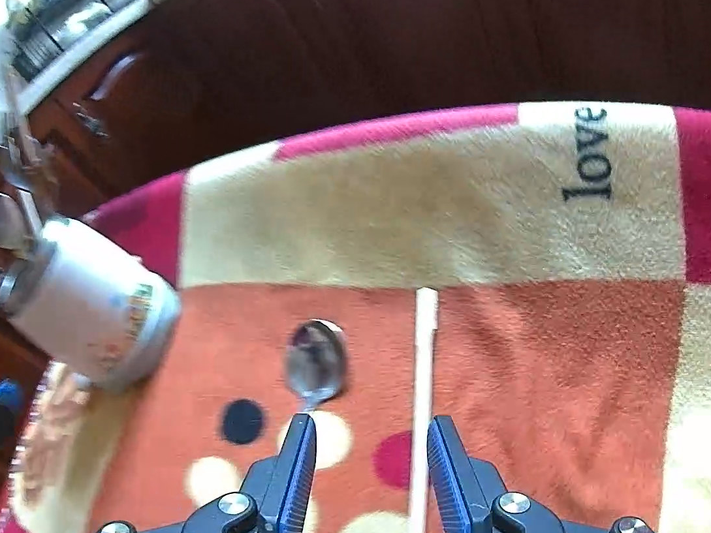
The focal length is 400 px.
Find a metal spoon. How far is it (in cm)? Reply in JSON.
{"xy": [317, 364], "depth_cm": 20.4}
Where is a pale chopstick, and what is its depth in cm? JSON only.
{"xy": [426, 323], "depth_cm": 20.0}
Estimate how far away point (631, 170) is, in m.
0.149
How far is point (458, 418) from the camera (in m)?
0.172
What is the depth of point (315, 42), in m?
0.776
